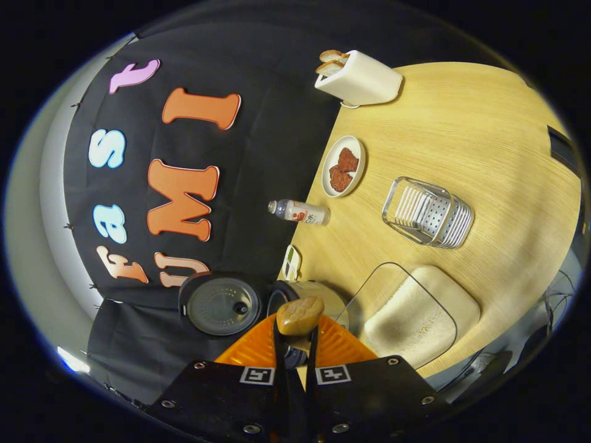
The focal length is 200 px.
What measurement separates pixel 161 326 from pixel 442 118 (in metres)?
1.523

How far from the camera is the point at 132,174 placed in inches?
22.77

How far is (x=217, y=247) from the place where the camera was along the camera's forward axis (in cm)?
82.3

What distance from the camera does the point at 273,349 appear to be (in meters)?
0.084

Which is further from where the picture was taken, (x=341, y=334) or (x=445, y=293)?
(x=445, y=293)

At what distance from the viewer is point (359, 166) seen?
0.434m

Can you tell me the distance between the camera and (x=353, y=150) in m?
0.496

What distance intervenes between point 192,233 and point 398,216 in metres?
0.768

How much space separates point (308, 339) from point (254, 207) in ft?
2.320

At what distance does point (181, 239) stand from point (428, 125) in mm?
944

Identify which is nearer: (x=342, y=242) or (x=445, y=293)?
(x=445, y=293)

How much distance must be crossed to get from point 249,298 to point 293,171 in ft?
1.725

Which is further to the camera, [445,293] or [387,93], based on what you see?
[387,93]

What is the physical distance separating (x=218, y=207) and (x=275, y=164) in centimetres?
29.1

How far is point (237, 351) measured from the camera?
8.1 centimetres

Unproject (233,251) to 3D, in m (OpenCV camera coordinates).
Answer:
(-0.279, 0.152, 0.851)

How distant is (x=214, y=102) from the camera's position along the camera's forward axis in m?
0.529

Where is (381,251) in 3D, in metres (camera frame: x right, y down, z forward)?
(0.177, 0.068, 0.372)

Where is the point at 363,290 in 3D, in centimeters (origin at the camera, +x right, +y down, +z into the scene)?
(15.0, 17.1, 39.3)

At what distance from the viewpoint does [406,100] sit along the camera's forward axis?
30.5 centimetres

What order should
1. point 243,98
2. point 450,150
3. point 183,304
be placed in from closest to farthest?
point 450,150 → point 183,304 → point 243,98

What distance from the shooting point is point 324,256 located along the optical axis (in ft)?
1.976

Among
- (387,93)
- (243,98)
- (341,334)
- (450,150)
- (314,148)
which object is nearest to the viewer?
(341,334)
